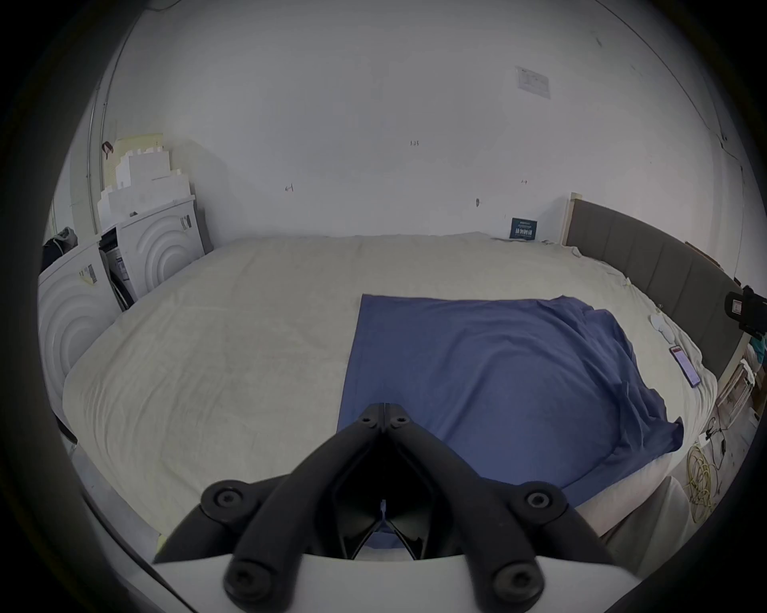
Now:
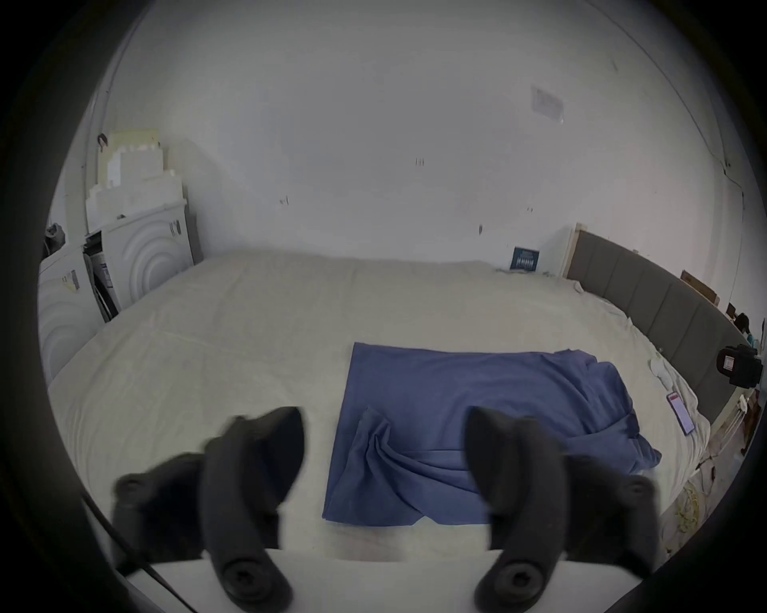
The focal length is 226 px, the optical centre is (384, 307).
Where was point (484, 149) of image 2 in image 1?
[475, 126]
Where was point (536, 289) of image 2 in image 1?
[534, 254]
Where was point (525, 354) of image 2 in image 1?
[521, 302]
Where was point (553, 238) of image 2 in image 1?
[549, 208]
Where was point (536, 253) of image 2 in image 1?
[534, 223]
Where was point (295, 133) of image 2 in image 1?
[294, 124]
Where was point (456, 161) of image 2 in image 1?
[449, 139]
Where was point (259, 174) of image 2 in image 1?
[263, 165]
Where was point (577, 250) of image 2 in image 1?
[573, 217]
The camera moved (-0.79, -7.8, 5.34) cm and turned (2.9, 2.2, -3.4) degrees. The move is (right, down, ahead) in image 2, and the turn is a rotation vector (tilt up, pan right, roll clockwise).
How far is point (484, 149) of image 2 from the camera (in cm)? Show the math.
Same point in image 1: (475, 126)
Lens distortion: too large to triangulate
Estimated depth: about 82.5 cm
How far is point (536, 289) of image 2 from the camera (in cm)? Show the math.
Same point in image 1: (534, 254)
Lens distortion: too large to triangulate
Estimated depth: about 81.6 cm
